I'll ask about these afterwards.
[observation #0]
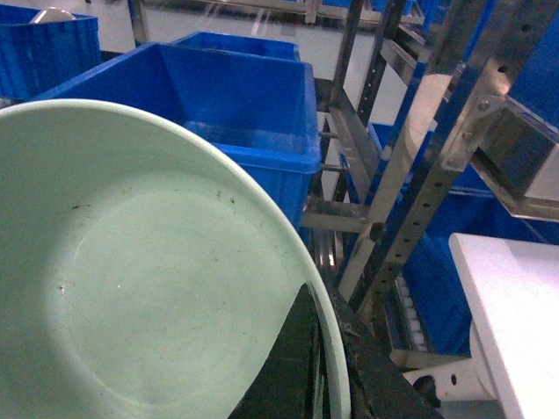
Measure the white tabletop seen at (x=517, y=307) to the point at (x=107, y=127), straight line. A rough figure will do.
Estimated: 0.52 metres.

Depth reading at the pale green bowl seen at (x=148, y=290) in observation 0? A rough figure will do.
It's roughly 0.12 metres from the lens.

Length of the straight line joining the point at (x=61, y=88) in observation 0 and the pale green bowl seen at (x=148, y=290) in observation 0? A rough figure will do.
Estimated: 0.47 metres.

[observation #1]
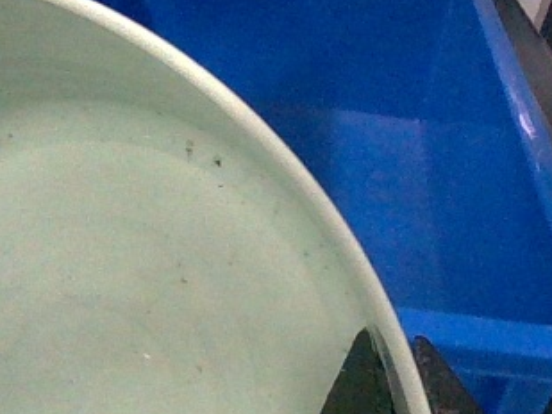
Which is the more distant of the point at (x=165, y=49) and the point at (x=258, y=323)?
The point at (x=258, y=323) is the farther one.

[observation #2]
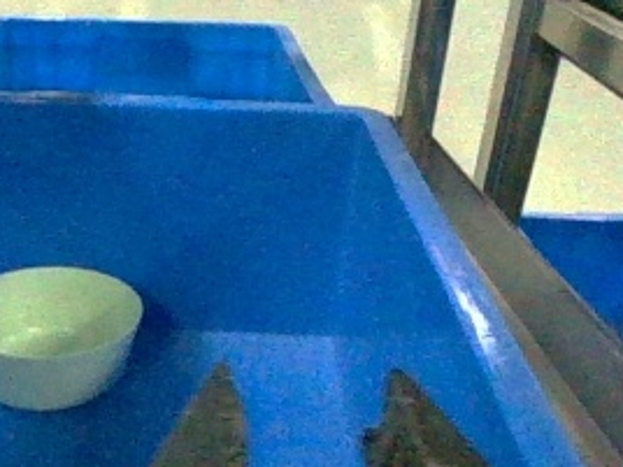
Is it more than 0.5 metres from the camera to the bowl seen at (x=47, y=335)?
Yes.

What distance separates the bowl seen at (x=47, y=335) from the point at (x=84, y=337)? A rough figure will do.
approx 0.03 metres

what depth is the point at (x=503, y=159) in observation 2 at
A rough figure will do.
The point at (x=503, y=159) in observation 2 sits about 1.07 metres away.

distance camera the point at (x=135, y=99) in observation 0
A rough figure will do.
Somewhere near 0.67 metres.

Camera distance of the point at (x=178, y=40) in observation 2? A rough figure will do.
Close to 1.03 metres.

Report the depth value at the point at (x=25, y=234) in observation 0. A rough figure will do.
Looks like 0.11 metres.

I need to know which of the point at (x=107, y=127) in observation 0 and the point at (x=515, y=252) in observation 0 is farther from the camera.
The point at (x=515, y=252) in observation 0 is the farther one.

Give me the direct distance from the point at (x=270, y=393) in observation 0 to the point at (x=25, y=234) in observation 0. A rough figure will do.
roughly 0.09 metres

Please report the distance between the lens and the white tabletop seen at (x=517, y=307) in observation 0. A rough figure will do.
Around 0.44 metres.

